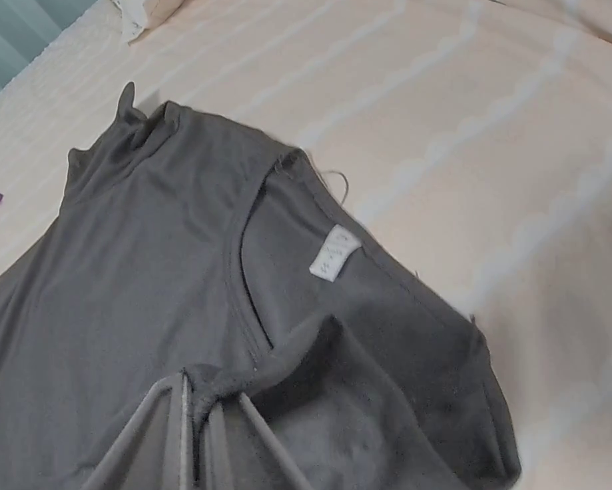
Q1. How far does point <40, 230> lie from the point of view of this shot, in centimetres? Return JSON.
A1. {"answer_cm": 31.8}

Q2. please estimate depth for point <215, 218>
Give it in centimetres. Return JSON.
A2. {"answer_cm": 23.8}

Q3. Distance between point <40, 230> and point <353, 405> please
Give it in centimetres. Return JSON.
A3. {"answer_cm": 36.9}

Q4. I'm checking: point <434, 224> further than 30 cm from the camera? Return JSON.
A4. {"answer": false}

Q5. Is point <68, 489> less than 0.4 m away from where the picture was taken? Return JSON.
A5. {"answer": true}

